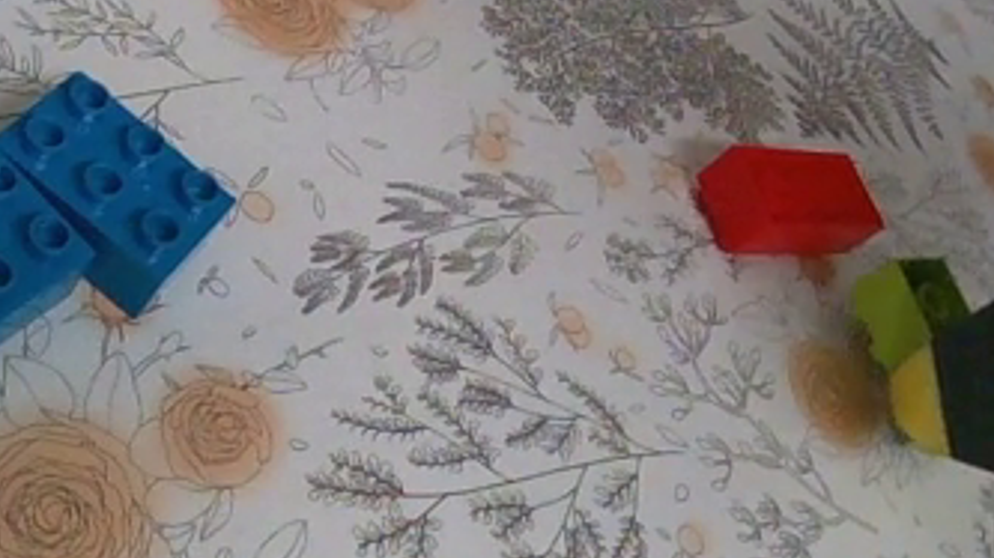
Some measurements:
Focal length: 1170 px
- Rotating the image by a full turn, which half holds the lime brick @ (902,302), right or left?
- right
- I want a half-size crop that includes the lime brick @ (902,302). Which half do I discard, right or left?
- left
